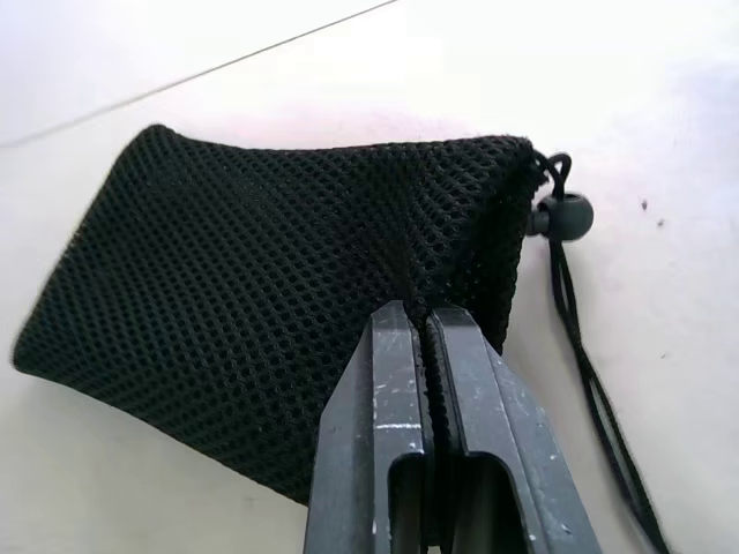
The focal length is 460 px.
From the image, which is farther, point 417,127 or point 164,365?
point 417,127

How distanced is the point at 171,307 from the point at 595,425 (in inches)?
4.55

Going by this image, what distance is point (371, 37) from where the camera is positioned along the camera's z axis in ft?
0.67

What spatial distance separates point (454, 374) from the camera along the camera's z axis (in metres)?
0.06

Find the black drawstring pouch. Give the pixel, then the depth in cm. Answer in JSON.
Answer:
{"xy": [278, 300], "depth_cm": 11.0}

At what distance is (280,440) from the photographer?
3.75 inches

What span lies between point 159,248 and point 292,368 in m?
0.06

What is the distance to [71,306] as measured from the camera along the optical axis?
129mm

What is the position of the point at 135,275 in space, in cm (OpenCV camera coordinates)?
(-6.6, -0.2, 12.8)

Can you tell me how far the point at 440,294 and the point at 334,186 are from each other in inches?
1.94

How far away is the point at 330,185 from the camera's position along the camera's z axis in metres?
0.12

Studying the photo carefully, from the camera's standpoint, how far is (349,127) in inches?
7.13

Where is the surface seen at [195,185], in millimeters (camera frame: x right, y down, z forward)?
(-53, -30, 138)

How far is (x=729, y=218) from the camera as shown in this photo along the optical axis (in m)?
0.14

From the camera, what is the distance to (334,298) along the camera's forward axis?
106 millimetres

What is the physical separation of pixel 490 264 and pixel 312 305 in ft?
0.14

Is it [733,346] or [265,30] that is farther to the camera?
[265,30]
